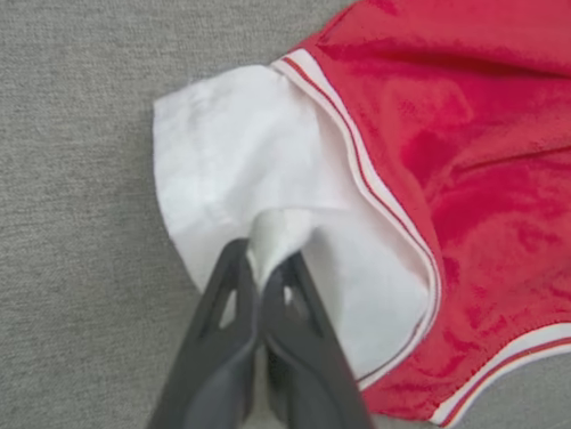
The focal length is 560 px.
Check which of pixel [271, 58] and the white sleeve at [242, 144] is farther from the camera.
Pixel [271, 58]
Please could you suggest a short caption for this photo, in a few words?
Gripper pinching white fabric of red garment
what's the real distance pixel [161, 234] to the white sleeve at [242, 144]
4.3cm
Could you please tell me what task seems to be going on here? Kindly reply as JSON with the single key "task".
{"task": "handling a red and white garment by pinching its white fabric"}
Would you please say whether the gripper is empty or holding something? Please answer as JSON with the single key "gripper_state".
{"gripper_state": "holding something"}
